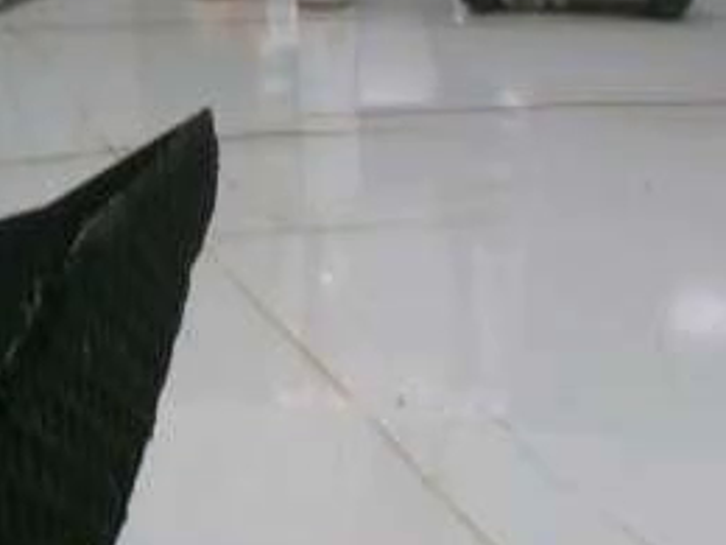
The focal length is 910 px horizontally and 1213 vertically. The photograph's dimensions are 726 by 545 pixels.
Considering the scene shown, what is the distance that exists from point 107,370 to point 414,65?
59.4 centimetres

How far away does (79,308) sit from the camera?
92mm

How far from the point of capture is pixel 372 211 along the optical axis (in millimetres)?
472

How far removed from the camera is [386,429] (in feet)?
1.080

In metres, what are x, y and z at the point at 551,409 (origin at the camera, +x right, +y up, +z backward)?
(0.069, -0.037, -0.329)

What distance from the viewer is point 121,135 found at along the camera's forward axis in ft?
1.887

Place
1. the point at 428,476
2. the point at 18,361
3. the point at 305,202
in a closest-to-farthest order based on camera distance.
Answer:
1. the point at 18,361
2. the point at 428,476
3. the point at 305,202

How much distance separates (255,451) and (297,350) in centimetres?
5.5

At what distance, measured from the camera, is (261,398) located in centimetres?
35.0

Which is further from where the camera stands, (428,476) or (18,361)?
(428,476)

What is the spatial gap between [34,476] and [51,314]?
1.1cm

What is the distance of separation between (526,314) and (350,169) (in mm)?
167

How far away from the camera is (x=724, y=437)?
12.12 inches

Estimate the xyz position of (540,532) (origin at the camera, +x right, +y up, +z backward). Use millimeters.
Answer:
(55, -59, -281)

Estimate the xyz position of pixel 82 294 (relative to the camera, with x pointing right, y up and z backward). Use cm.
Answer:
(-2.6, -0.1, -9.2)

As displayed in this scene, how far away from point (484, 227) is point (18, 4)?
23.29 inches

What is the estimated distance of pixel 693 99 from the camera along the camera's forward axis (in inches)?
23.05

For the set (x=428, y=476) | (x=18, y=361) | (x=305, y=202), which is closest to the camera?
(x=18, y=361)

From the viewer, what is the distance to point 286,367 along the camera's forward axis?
36.4 centimetres

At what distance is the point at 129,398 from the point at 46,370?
0.016 meters

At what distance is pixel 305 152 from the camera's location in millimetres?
544
